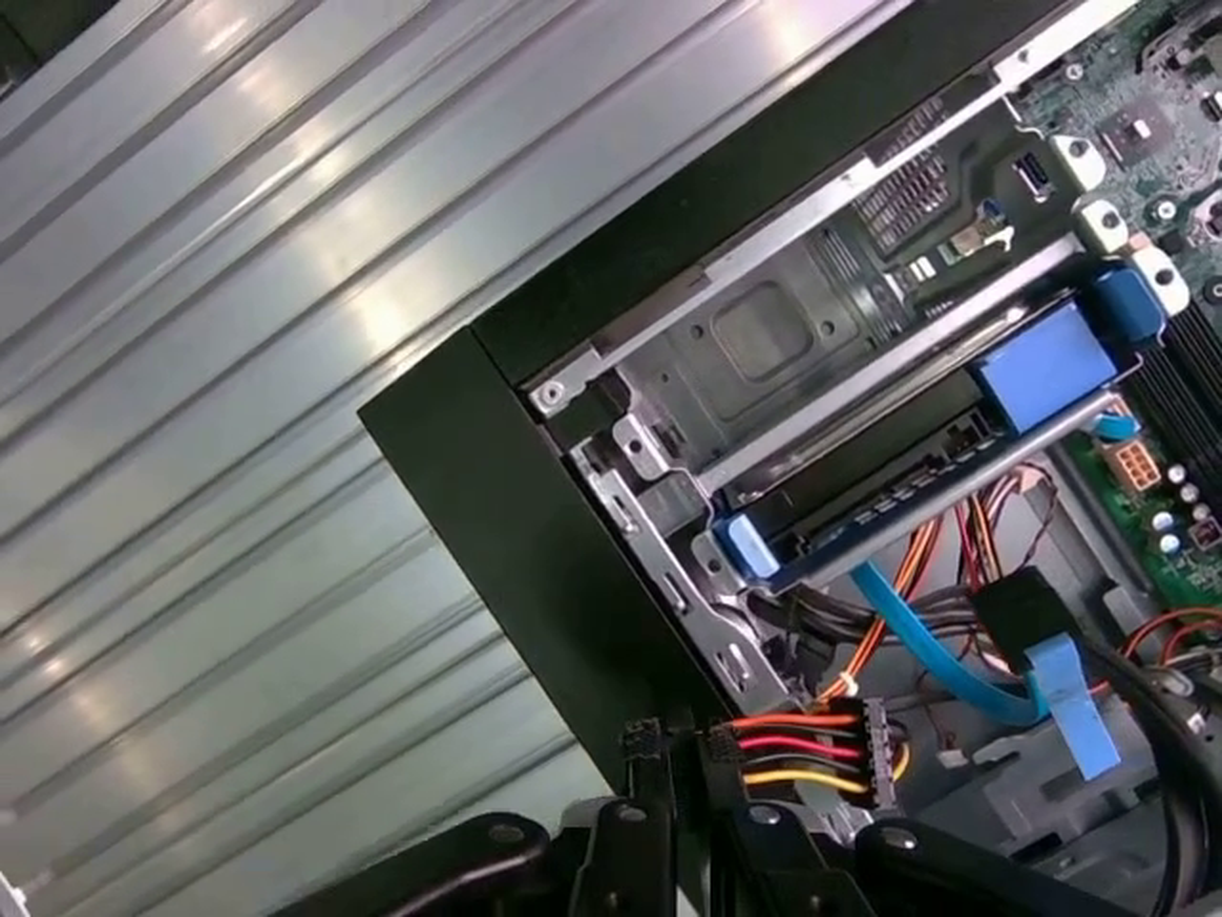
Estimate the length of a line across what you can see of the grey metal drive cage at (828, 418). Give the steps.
Real span ≈ 14.0 cm
Endpoints: (635, 555), (1114, 217)
Span in the image = √((1114 - 635)² + (555 - 217)²) = 586 px
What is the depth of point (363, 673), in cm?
37.9
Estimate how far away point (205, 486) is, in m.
0.381
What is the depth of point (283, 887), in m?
0.393
